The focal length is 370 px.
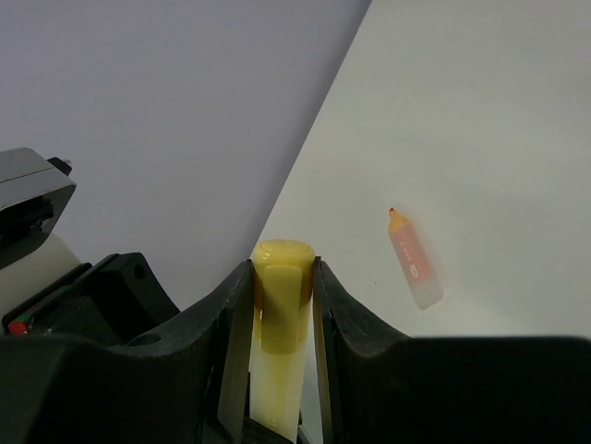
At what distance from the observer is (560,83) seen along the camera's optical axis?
10.15 inches

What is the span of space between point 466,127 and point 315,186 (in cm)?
21.2

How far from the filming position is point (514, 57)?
0.966ft

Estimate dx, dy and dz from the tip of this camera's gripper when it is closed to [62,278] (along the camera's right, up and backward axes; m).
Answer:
(-0.107, -0.007, -0.023)

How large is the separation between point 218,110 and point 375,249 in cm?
31.2

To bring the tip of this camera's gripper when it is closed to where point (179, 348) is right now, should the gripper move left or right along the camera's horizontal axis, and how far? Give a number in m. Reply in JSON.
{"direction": "left", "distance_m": 0.017}

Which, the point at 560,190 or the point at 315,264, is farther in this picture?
the point at 560,190

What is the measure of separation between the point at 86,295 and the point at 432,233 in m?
0.254

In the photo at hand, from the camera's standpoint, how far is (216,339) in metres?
0.080

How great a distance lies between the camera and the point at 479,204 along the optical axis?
279mm

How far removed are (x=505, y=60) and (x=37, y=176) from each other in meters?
0.339

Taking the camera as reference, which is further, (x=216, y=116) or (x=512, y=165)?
(x=216, y=116)

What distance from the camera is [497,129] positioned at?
0.943 feet

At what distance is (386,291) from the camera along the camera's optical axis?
0.326 m

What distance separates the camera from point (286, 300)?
142mm

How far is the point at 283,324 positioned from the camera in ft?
0.481

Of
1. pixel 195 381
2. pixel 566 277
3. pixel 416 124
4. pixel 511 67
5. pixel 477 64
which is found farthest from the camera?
pixel 416 124

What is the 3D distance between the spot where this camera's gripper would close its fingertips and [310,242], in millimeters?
299

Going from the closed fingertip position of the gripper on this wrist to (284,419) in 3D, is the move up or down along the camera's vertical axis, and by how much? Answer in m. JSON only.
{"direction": "down", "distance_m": 0.071}

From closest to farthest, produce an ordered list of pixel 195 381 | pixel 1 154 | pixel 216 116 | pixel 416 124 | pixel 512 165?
pixel 195 381
pixel 1 154
pixel 512 165
pixel 416 124
pixel 216 116

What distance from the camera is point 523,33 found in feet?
0.971

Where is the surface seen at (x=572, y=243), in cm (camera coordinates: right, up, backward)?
(16.8, -1.2, -22.0)

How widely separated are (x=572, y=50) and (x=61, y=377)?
0.343 metres

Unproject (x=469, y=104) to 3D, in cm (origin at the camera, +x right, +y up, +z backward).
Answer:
(15.1, 10.5, -31.8)

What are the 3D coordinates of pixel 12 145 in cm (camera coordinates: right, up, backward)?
(-33.9, 9.4, -43.0)

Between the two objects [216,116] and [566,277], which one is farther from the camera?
[216,116]

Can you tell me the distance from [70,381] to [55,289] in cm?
16.3
